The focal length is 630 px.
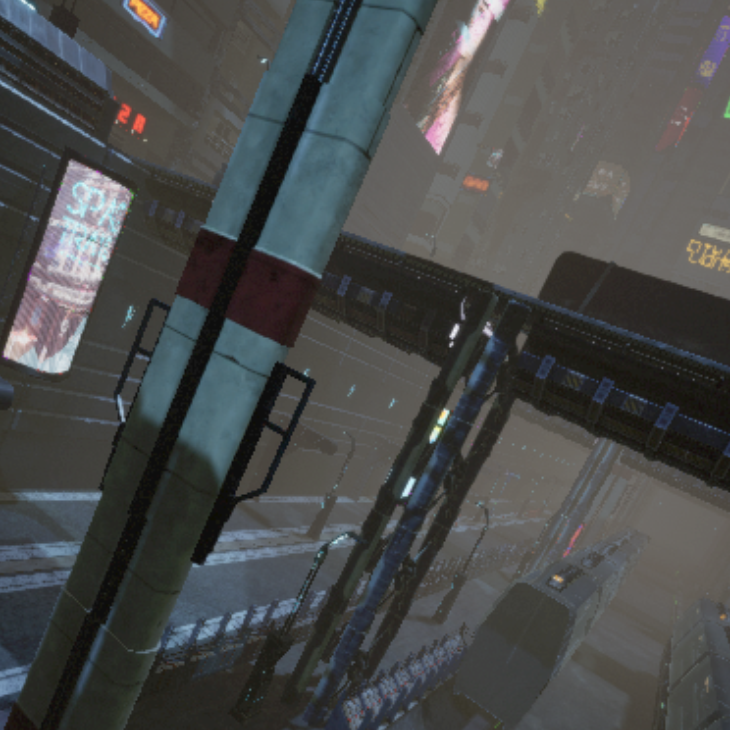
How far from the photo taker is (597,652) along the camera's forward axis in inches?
1499

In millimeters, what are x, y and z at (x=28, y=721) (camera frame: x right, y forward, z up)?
(-6008, 9914, -6334)

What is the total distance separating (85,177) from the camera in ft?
64.5

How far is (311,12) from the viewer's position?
996 cm

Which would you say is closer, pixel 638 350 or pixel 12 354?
pixel 638 350

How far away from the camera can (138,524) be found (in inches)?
384

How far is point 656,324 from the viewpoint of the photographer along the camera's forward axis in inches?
758

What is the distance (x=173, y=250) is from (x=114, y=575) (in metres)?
15.9

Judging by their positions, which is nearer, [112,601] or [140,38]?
[112,601]

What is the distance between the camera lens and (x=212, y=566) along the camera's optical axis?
22457 millimetres

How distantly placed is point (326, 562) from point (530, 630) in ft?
35.6

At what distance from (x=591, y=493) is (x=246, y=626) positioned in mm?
30002

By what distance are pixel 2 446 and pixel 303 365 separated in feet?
52.7

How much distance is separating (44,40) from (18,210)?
14.8ft

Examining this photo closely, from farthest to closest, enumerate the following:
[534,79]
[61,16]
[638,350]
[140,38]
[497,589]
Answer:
[534,79], [497,589], [140,38], [61,16], [638,350]

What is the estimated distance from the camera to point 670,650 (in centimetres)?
3486

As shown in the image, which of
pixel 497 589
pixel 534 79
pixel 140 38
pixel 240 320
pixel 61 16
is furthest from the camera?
pixel 534 79

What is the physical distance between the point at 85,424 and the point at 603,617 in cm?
4245

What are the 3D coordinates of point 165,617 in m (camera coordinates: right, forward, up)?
(-3.29, 9.60, -4.16)

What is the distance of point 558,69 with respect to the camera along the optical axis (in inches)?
3370

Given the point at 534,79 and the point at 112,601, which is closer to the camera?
the point at 112,601

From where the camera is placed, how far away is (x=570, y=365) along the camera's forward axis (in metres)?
15.0

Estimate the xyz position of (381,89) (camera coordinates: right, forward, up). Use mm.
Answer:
(175, 9335, 3652)
